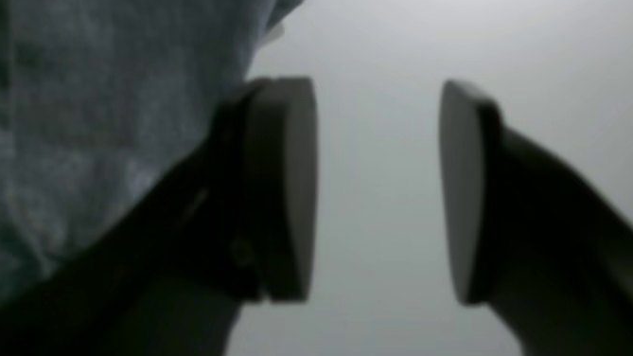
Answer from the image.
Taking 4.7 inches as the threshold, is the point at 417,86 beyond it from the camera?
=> yep
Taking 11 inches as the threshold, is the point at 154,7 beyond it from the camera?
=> nope
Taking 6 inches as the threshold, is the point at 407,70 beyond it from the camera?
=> yep
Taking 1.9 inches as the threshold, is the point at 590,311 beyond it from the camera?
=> yep
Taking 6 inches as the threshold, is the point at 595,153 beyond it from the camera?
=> yep
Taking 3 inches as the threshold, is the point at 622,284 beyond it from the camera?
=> nope
